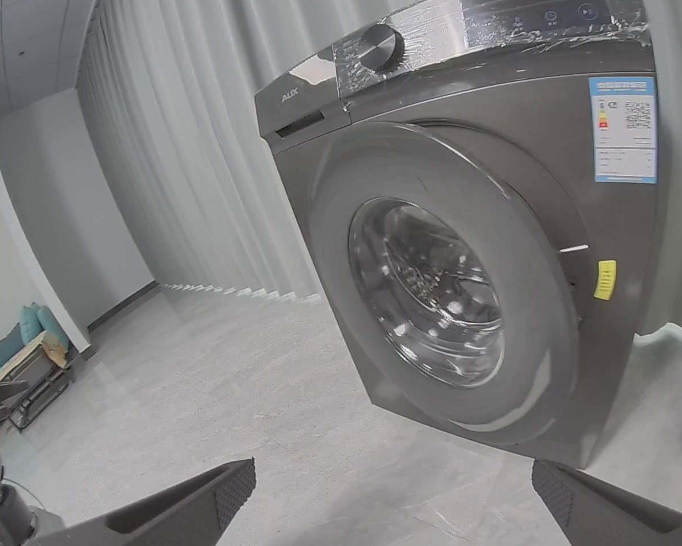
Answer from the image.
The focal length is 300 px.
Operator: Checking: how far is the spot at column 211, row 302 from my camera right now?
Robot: The z-distance from the camera to the spot at column 211, row 302 is 227.6 cm.
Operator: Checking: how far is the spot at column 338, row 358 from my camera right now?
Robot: The z-distance from the camera to the spot at column 338, row 358 is 111.0 cm.
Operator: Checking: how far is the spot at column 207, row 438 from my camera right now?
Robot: The z-distance from the camera to the spot at column 207, row 438 is 93.6 cm.
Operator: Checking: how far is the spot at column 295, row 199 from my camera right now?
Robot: The z-distance from the camera to the spot at column 295, row 199 is 58.8 cm.
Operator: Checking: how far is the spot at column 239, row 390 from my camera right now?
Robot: The z-distance from the camera to the spot at column 239, row 390 is 113.3 cm.
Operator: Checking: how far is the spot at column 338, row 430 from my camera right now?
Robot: The z-distance from the camera to the spot at column 338, row 430 is 79.2 cm.
